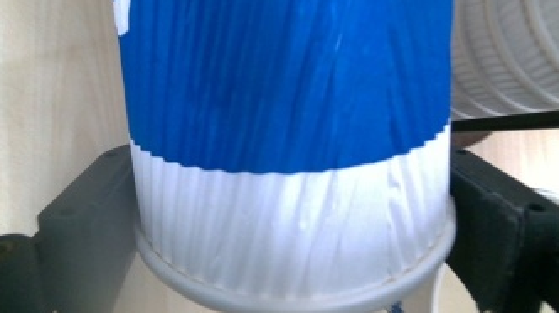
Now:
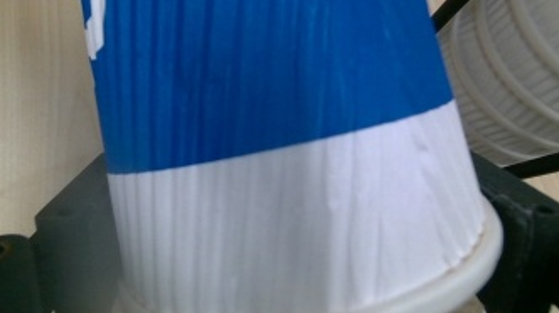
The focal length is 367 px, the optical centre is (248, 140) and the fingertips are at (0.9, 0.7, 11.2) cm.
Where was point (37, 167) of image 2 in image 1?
[25, 52]
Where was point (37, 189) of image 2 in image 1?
[26, 75]
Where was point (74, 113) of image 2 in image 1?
out of view
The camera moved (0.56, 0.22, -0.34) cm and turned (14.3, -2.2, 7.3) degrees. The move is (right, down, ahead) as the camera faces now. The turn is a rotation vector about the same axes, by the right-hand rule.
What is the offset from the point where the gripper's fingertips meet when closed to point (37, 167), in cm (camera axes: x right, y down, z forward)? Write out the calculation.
Same point in image 1: (25, 52)
Lens distortion: small
Corrected for the turn = (25, 52) rotated by (-14.3, 2.2, -7.3) degrees = (44, 173)
Shift in x = 44 − 37 = 7 px, too small to triangulate
Estimated depth ≈ 19.8 cm
Right of the camera = (x − centre x) × depth / focal length = (37 − 248) × 19.8 / 367 = -11.4 cm
Down from the camera = (y − centre y) × depth / focal length = (167 − 140) × 19.8 / 367 = 1.5 cm
Offset = (right, down, depth) − fingertips = (-11.4, 1.5, 19.8) − (0.9, 0.7, 11.2) = (-12.3, 0.8, 8.6) cm
Between the fingers? no
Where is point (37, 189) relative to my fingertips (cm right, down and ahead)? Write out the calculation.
Same point in image 1: (26, 75)
Lens distortion: small
Corrected for the turn = (26, 75) rotated by (-14.3, 2.2, -7.3) degrees = (45, 195)
Shift in x = 45 − 37 = 8 px, too small to triangulate
Estimated depth ≈ 19.5 cm
Right of the camera = (x − centre x) × depth / focal length = (37 − 248) × 19.5 / 367 = -11.2 cm
Down from the camera = (y − centre y) × depth / focal length = (189 − 140) × 19.5 / 367 = 2.6 cm
Offset = (right, down, depth) − fingertips = (-11.2, 2.6, 19.5) − (0.9, 0.7, 11.2) = (-12.1, 1.9, 8.3) cm
Between the fingers? no
